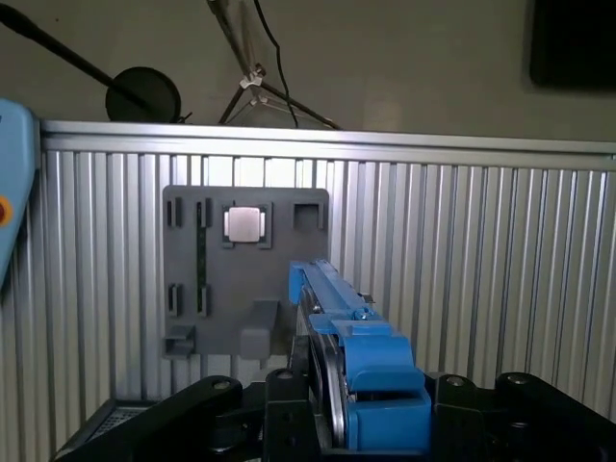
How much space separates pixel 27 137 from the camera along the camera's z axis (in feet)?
1.43

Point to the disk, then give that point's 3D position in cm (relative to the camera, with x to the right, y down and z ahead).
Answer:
[333,383], at (0.8, 4.6, 11.9)

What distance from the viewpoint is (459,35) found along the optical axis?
1325 millimetres

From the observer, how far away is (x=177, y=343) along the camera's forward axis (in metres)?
0.47

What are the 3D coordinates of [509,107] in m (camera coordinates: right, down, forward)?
(0.714, -0.456, 1.335)

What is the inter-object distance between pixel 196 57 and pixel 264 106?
303mm

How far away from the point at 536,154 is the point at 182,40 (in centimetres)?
122.0

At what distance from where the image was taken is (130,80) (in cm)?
123.8

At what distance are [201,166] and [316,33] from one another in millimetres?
1041

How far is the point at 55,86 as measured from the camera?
1.29m

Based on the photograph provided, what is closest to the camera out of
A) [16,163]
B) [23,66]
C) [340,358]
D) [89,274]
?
[340,358]

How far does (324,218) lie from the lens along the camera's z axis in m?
0.48

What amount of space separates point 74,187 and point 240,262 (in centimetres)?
23.0

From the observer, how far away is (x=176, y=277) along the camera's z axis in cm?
47.9

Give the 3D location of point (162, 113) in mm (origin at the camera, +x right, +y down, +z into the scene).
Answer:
(-478, -406, 1247)

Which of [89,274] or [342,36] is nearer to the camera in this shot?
[89,274]

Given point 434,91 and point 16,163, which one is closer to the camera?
point 16,163

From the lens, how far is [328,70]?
4.305ft
